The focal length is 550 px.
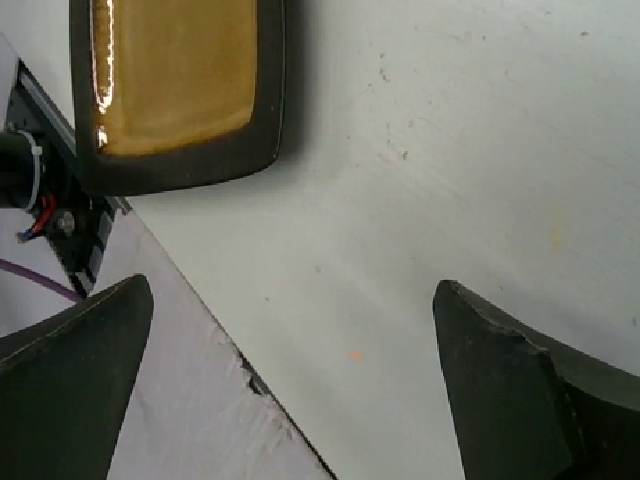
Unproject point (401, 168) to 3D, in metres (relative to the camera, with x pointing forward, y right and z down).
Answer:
(0.209, 0.031, -0.027)

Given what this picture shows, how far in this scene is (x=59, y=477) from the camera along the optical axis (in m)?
0.10

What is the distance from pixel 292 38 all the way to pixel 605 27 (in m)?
0.14

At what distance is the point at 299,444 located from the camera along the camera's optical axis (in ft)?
0.83

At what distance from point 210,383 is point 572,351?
238mm

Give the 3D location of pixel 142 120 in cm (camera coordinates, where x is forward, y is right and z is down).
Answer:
(32.2, -10.6, -7.2)

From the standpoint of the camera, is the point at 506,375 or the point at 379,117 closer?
the point at 506,375

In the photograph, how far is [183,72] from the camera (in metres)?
0.29

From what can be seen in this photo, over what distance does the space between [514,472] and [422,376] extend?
114 mm

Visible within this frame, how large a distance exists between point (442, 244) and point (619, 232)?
0.06 metres

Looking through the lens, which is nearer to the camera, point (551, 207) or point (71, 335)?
point (71, 335)

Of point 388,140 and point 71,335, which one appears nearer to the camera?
point 71,335

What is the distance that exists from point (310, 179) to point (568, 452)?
0.599ft

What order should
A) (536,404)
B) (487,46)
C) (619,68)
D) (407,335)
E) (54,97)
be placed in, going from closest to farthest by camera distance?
(536,404) → (619,68) → (487,46) → (407,335) → (54,97)

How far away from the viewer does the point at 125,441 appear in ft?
1.25

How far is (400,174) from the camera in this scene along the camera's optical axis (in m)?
0.21

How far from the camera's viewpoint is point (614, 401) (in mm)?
69

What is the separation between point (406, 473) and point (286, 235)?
11.4 cm

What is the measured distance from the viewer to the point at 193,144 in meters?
0.27

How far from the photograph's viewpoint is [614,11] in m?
0.16

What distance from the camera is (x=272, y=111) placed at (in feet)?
0.74

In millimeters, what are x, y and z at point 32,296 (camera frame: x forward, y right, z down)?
(503, -269, 52)

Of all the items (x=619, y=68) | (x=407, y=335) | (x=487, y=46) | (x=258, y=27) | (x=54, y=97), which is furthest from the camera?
(x=54, y=97)
